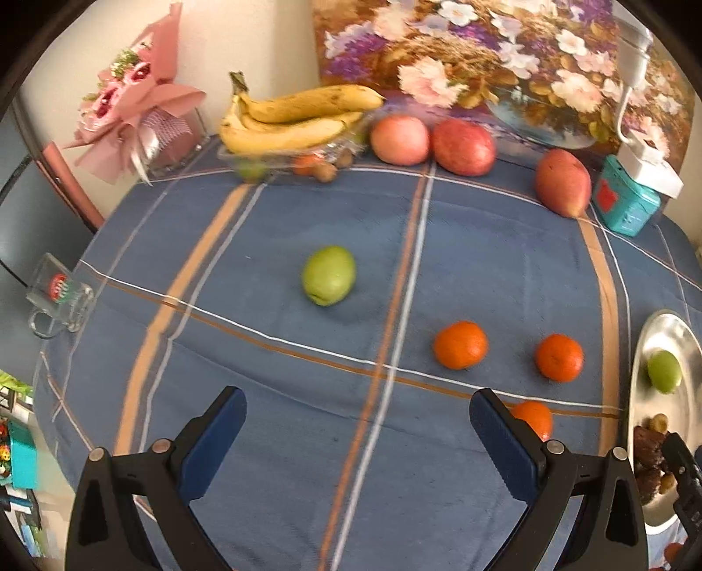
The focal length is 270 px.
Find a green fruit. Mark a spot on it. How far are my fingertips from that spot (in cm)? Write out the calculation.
Where the fingertips would meet: at (354, 378), depth ≈ 13.1 cm
Green fruit: at (330, 268), depth ≈ 19.9 cm
Ahead = object depth - fingertip depth = 19.9 - 13.1 = 6.8 cm
Right of the fingertips ≈ -1.8 cm
Down from the fingertips ≈ -6.4 cm
Distance = √(ahead² + right² + down²) = √(6.8² + (-1.8)² + (-6.4)²) = 9.5 cm
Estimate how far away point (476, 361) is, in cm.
16.3
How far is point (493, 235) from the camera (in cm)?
22.9
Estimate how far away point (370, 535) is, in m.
0.132
